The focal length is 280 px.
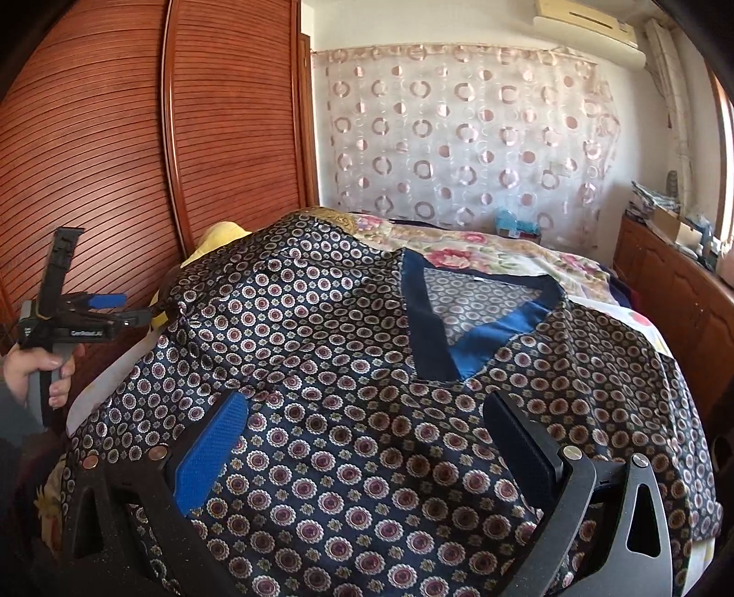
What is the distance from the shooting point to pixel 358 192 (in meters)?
2.10

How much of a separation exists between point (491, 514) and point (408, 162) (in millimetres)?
2089

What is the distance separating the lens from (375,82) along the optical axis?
1.58 m

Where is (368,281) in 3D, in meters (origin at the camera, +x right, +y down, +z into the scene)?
(0.004, -0.041, 0.368)

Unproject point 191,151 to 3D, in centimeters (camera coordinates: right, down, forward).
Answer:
(-55.2, -51.7, 68.4)

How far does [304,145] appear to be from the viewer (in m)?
1.18

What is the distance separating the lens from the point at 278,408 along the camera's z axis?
20.2 centimetres

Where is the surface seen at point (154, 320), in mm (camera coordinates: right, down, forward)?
(-239, 8, 262)

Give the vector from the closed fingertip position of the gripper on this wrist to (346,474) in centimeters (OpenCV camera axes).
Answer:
(-1.3, 6.4, 3.1)

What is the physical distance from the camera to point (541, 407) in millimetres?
190

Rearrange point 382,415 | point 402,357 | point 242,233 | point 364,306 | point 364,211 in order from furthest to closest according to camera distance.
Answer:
point 364,211
point 242,233
point 364,306
point 402,357
point 382,415

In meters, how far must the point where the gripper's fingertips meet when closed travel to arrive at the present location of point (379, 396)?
0.09

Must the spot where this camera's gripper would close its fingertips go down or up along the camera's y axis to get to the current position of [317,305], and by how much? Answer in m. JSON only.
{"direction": "up", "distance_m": 0.046}

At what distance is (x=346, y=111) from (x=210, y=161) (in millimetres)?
1486

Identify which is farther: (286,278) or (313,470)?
(286,278)

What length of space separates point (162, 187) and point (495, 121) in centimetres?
188.1

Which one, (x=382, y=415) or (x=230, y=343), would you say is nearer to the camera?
(x=382, y=415)

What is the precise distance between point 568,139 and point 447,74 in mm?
910

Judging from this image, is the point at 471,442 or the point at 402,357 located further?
the point at 402,357

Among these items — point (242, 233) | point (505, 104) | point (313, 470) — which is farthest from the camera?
point (505, 104)

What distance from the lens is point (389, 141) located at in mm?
1795

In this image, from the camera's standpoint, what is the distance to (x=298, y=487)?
154 millimetres

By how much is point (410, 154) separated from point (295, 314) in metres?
1.90

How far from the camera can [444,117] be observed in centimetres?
155.4

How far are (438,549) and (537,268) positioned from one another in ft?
3.75

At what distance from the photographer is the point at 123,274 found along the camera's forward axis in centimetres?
59.9

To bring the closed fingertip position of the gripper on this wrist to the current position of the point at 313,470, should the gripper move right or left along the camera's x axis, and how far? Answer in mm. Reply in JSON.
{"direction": "left", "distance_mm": 34}
